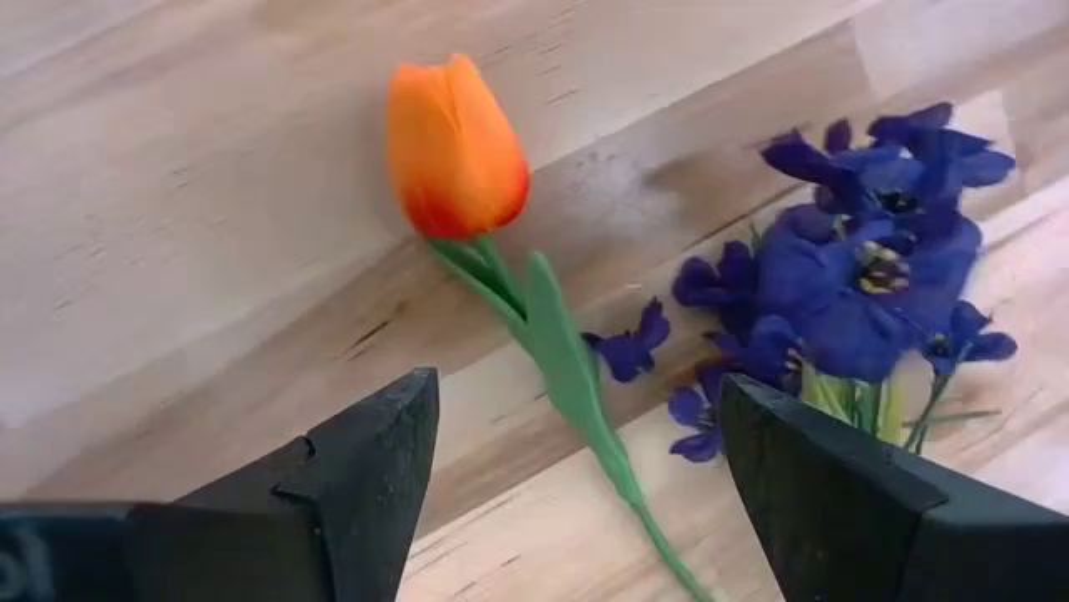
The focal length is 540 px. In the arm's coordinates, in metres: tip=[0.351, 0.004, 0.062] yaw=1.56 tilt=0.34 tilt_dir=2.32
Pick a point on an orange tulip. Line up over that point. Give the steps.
Orange tulip: at (455, 147)
Spot straight below the gripper: (532, 352)
Offset right in the picture ≈ -0.023 m
Offset up in the picture ≈ 0.053 m
Picture right, in the arm's axes = (cos(yaw), sin(yaw)) = (cos(1.56), sin(1.56)) = (0.011, 1.000)
Picture up, in the arm's axes = (-sin(yaw), cos(yaw)) = (-1.000, 0.011)
Move = offset right · picture right + offset up · picture up = -0.023 · (0.011, 1.000) + 0.053 · (-1.000, 0.011) = (-0.053, -0.022) m
Target = tip + move = (0.351, 0.004) + (-0.053, -0.022) = (0.298, -0.018) m
Length of the move = √((-0.053)² + (-0.022)²) = 0.057 m
Lined up before the move (within 0.02 m)? 0.057 ≥ 0.02, so no
